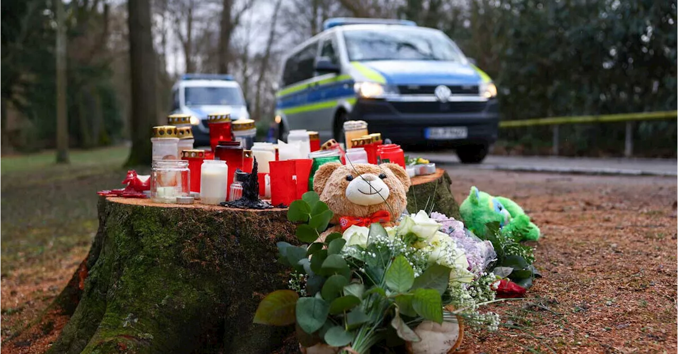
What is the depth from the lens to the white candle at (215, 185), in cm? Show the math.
Opposite edges: (213, 159), (213, 204)
True size across the line of sight ~ 20.2 cm
Size in the image = 204 - 159 = 45 px
Focal length ~ 670 px
Depth = focal length * true size / size in the image = 670 * 20.2 / 45 = 300.8 cm
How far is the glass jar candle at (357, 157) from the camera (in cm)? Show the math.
Opposite edges: (344, 156), (367, 156)
True size across the line of sight ~ 11.2 cm
Size in the image = 367 - 344 = 23 px
Depth = focal length * true size / size in the image = 670 * 11.2 / 23 = 326.3 cm
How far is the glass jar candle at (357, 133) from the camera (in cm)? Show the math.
Opposite edges: (349, 120), (349, 148)
True size across the line of sight ~ 16.1 cm
Size in the image = 148 - 120 = 28 px
Depth = focal length * true size / size in the image = 670 * 16.1 / 28 = 385.3 cm
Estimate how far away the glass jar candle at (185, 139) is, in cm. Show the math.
Opposite edges: (180, 126), (181, 157)
True size across the line of sight ~ 15.9 cm
Size in the image = sqrt((181 - 180)**2 + (157 - 126)**2) = 31 px
Depth = focal length * true size / size in the image = 670 * 15.9 / 31 = 343.6 cm
